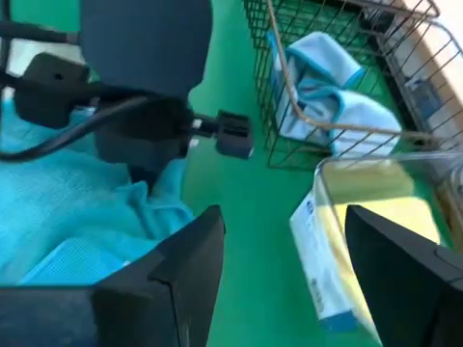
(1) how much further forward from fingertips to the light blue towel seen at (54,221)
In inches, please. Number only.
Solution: 4.6
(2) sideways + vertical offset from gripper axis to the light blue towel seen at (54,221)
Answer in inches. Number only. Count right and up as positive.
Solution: -6.6, -2.5
